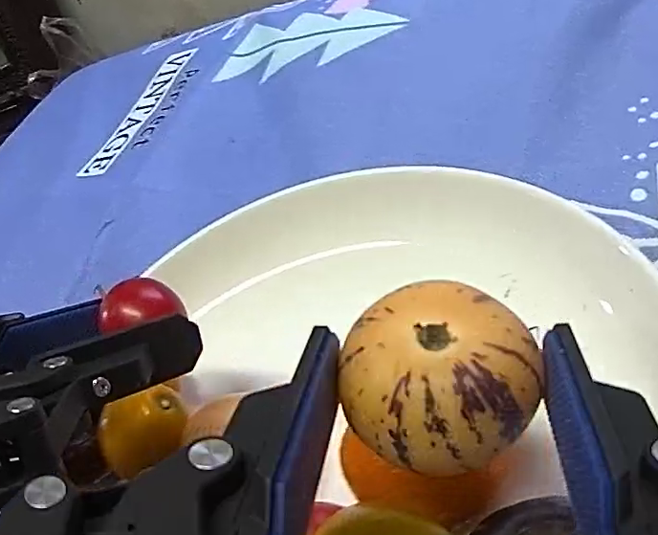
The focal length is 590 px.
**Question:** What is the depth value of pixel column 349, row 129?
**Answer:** It's about 34.0 centimeters away.

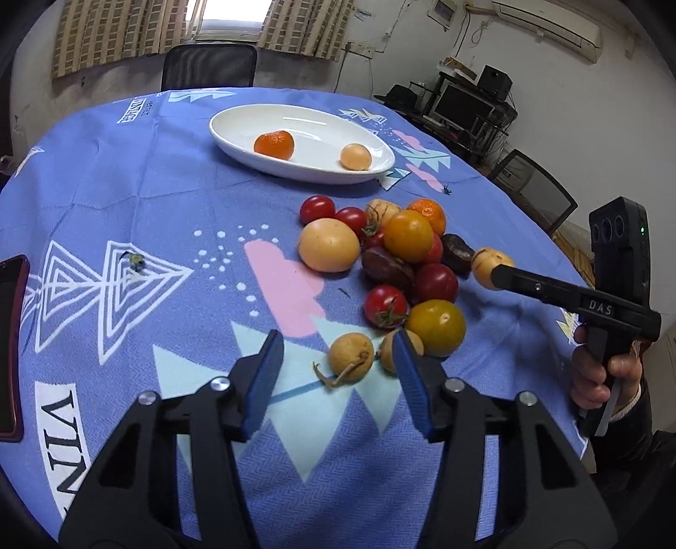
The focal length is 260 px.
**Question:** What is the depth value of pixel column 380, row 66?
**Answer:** It's about 133.6 centimeters away.

